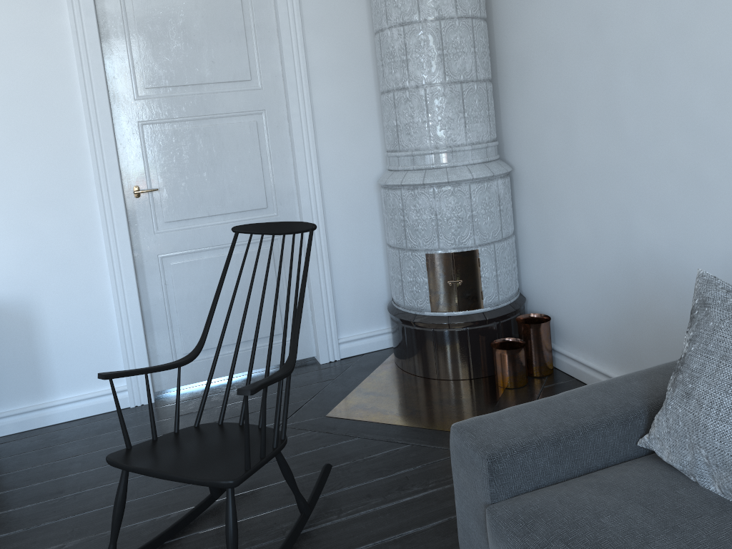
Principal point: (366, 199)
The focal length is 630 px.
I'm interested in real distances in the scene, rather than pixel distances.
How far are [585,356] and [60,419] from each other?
105 inches

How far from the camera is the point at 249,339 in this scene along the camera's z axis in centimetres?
359

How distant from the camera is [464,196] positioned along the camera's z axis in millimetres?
3142

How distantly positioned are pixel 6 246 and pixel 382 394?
2.00m

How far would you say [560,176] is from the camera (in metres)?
3.03

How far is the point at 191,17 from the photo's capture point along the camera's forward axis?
3361mm

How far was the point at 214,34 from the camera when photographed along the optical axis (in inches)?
134

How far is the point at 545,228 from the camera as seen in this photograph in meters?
3.21

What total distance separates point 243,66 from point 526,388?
224 centimetres

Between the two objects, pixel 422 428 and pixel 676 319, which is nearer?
pixel 676 319

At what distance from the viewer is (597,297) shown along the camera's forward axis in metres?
2.89

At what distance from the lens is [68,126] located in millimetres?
3158

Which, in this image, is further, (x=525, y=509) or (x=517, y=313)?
(x=517, y=313)

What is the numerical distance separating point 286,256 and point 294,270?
0.09 m

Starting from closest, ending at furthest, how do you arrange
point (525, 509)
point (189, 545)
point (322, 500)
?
point (525, 509), point (189, 545), point (322, 500)

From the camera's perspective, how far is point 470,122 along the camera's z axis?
3176 millimetres

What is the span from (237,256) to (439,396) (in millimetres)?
1342

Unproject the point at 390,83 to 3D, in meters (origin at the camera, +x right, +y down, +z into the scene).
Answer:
(0.13, -0.60, 3.26)

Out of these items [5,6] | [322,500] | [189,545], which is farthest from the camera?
[5,6]

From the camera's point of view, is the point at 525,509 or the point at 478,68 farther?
the point at 478,68

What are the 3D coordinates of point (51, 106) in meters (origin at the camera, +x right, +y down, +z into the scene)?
(-1.56, -0.46, 3.13)

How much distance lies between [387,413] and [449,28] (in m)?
1.88

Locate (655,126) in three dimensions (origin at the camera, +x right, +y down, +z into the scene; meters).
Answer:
(1.12, -0.28, 2.42)
